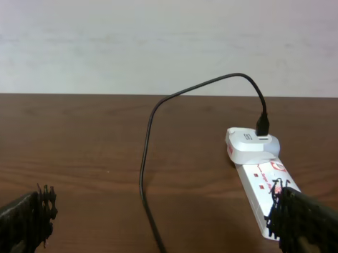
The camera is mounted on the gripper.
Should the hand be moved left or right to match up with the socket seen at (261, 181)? Right.
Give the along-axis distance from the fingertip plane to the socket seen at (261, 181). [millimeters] 176mm.
